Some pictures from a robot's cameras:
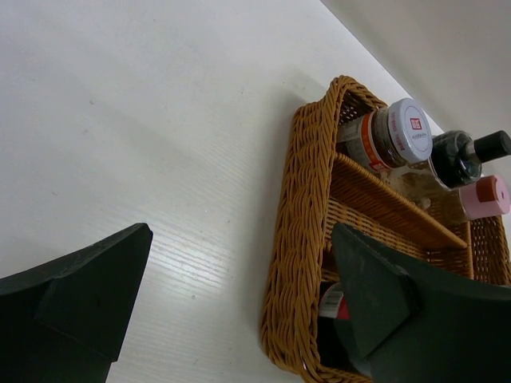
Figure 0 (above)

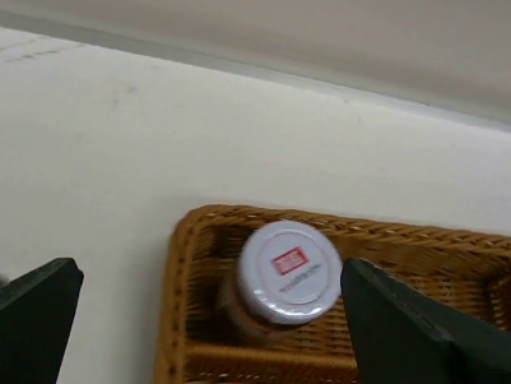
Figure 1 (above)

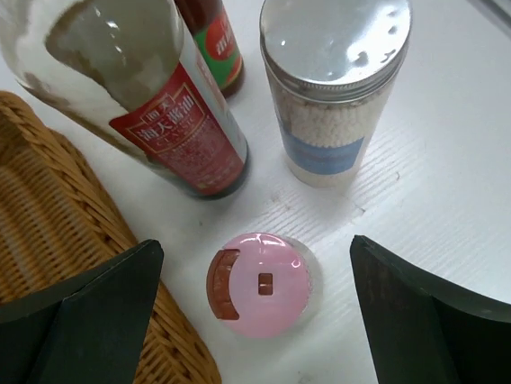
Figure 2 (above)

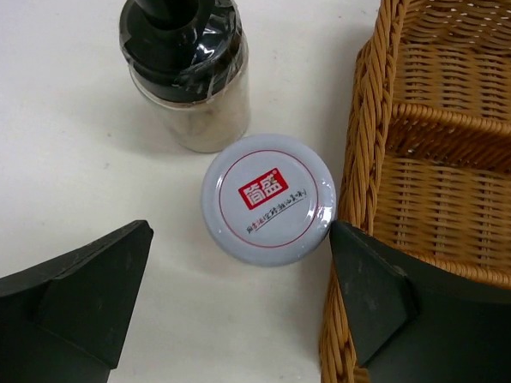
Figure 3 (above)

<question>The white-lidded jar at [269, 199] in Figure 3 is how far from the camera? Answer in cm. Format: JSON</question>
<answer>{"result_cm": 15.1}</answer>
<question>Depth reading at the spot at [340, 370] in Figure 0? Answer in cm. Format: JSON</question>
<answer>{"result_cm": 22.3}</answer>
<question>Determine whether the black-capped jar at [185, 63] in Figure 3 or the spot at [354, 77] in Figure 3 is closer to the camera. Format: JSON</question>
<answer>{"result": "black-capped jar at [185, 63] in Figure 3"}</answer>
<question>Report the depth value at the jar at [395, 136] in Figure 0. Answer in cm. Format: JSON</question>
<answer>{"result_cm": 27.6}</answer>
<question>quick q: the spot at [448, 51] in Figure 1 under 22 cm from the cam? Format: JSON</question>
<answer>{"result": false}</answer>
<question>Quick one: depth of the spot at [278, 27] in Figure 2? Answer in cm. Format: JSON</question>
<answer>{"result_cm": 13.5}</answer>
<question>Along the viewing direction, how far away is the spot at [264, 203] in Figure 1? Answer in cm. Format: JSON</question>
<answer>{"result_cm": 43.2}</answer>
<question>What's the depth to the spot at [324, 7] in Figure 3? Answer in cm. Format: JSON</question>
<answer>{"result_cm": 27.7}</answer>
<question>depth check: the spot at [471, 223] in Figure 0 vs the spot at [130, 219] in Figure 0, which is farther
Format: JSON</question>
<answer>{"result": "spot at [471, 223] in Figure 0"}</answer>
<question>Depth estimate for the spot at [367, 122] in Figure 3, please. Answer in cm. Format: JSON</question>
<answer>{"result_cm": 19.2}</answer>
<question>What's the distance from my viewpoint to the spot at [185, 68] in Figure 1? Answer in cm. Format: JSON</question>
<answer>{"result_cm": 49.3}</answer>
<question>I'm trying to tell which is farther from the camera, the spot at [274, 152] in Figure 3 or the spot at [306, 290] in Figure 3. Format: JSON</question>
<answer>{"result": "spot at [306, 290] in Figure 3"}</answer>
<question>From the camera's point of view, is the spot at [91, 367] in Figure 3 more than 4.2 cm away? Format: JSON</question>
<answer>{"result": true}</answer>
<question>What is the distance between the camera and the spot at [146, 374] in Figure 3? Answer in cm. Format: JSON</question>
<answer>{"result_cm": 22.3}</answer>
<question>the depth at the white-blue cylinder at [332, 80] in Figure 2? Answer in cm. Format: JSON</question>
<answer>{"result_cm": 12.9}</answer>
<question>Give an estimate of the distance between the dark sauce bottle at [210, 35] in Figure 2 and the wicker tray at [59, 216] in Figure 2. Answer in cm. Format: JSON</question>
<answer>{"result_cm": 18.8}</answer>
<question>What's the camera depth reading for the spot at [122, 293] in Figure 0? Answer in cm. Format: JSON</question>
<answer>{"result_cm": 12.0}</answer>
